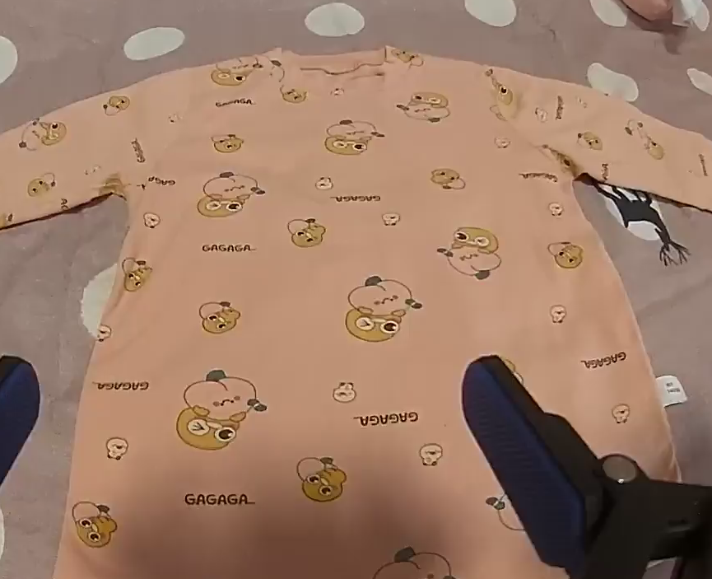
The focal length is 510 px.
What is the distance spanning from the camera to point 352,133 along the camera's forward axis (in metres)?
0.410

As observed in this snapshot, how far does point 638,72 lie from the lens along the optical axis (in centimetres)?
50.8

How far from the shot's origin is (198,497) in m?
0.242

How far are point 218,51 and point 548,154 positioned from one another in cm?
34.2

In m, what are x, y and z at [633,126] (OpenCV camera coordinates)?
(0.295, -0.152, 0.448)

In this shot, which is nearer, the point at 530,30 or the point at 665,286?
the point at 665,286

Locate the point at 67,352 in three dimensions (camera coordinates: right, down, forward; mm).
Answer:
(-176, 44, 278)

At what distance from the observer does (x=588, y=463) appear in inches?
3.14

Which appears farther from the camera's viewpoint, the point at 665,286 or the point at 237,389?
the point at 665,286

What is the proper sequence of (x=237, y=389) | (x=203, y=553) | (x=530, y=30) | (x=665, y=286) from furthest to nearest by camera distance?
(x=530, y=30) > (x=665, y=286) > (x=237, y=389) > (x=203, y=553)

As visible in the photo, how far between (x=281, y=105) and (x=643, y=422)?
0.384 m

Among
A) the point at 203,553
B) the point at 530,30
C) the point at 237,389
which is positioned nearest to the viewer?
the point at 203,553

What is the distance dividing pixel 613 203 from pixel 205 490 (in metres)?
0.368

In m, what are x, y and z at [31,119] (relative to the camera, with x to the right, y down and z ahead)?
(-0.310, -0.160, 0.394)

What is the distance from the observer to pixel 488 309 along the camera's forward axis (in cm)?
32.4

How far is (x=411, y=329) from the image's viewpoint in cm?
31.2

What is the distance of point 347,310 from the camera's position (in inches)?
12.43

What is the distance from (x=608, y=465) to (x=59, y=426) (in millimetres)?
280

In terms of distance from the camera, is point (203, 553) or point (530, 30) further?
point (530, 30)

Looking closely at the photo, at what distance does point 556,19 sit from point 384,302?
1.548 feet

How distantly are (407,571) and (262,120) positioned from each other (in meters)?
0.358

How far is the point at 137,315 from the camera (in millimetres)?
296

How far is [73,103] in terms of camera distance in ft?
1.333
